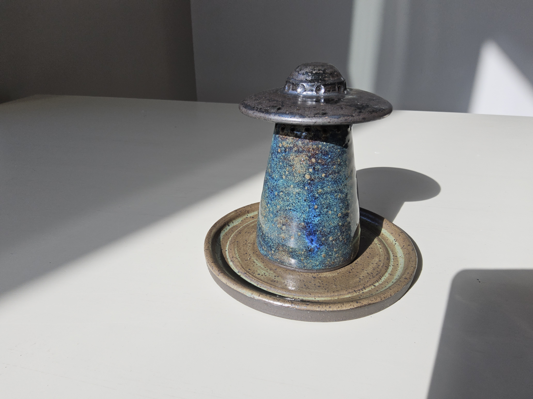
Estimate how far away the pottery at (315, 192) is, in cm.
23.1
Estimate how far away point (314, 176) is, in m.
0.167
